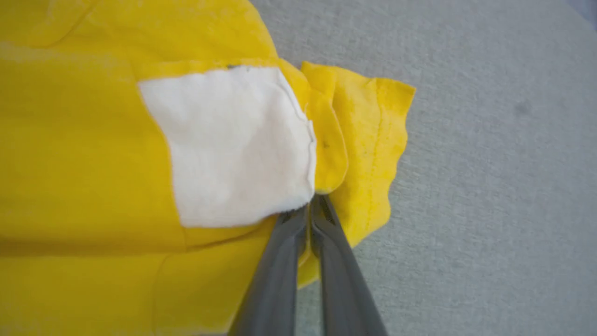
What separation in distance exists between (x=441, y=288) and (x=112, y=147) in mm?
168

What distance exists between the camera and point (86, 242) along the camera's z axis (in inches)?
3.28

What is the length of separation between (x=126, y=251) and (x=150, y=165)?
3.5cm

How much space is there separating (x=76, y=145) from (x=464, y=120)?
18.2 cm

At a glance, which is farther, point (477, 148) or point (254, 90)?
point (477, 148)

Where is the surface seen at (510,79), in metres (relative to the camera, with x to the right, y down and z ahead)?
(0.132, -0.054, 0.138)

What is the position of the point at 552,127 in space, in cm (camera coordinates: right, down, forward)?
(17.2, -2.6, 14.7)

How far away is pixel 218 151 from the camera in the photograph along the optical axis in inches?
3.64

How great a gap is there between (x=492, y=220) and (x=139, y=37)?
0.198 meters

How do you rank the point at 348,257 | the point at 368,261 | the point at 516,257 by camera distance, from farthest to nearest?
the point at 516,257 > the point at 368,261 > the point at 348,257

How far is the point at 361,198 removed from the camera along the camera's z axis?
101 mm

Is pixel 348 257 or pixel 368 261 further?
pixel 368 261

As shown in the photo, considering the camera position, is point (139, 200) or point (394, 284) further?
point (394, 284)

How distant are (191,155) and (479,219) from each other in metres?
0.153

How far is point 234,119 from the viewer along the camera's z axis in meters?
0.092

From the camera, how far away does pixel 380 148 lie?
0.346 feet

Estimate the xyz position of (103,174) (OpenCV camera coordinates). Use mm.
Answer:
(-73, 3, 84)

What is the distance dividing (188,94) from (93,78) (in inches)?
1.33

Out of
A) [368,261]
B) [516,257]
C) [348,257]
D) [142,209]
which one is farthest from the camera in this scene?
[516,257]

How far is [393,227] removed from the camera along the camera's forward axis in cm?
11.5

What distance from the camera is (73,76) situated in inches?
3.16

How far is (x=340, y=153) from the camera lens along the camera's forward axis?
9.6 centimetres

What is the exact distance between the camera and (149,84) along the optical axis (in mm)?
87
